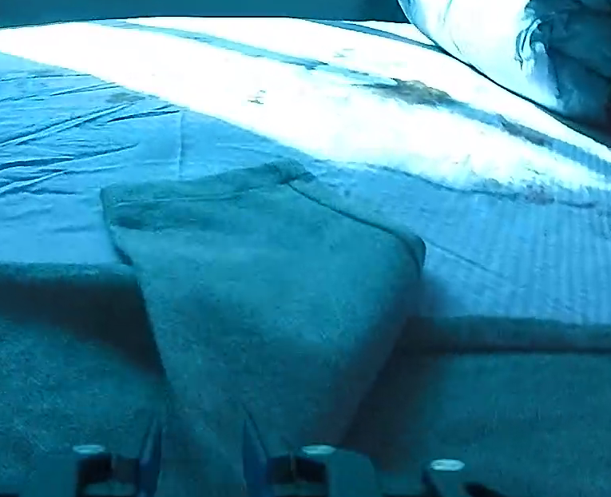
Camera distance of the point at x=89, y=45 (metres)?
0.845 m
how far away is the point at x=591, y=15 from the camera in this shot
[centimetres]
64.9 cm
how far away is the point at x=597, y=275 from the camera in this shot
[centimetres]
35.5 cm
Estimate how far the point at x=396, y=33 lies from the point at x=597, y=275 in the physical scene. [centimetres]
87.0 cm
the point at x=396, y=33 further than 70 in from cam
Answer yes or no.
no
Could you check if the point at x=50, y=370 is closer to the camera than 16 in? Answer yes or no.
yes
